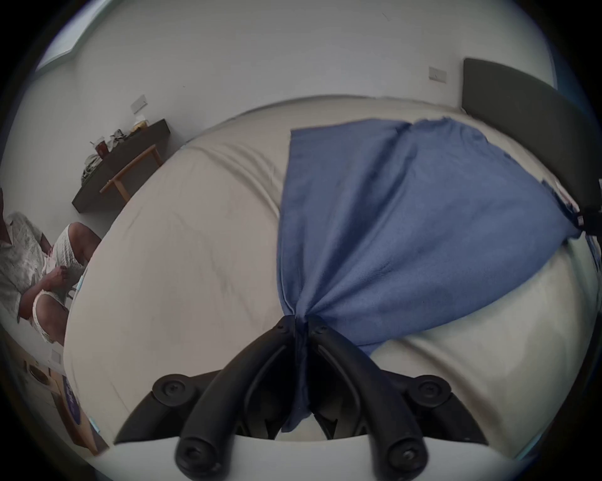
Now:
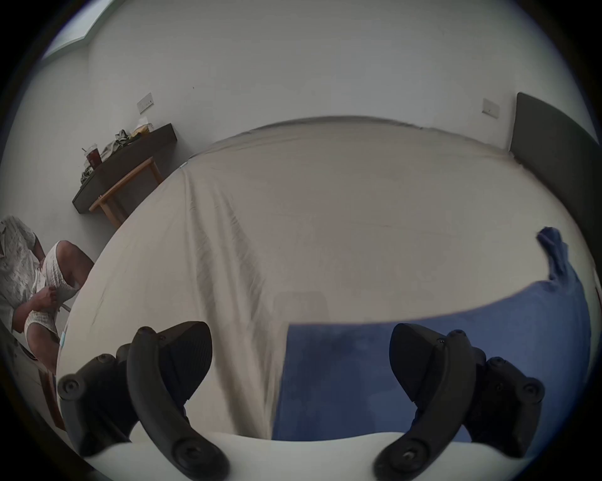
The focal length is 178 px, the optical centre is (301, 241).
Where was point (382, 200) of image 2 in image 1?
[323, 126]
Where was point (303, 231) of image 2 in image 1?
[280, 139]
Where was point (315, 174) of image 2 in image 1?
[286, 124]
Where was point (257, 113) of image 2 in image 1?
[239, 102]
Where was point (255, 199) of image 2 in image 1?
[252, 138]
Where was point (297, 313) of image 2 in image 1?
[280, 155]
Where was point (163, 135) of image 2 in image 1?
[158, 129]
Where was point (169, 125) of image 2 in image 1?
[163, 120]
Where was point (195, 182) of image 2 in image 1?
[203, 146]
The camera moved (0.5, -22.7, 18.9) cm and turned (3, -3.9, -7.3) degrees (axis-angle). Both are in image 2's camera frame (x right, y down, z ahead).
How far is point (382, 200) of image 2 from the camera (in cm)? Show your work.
In image 1: (323, 126)
Lens distortion: too large to triangulate
Estimated depth ≈ 25.5 cm
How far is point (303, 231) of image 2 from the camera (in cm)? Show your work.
In image 1: (280, 139)
Lens distortion: too large to triangulate
Estimated depth ≈ 23.0 cm
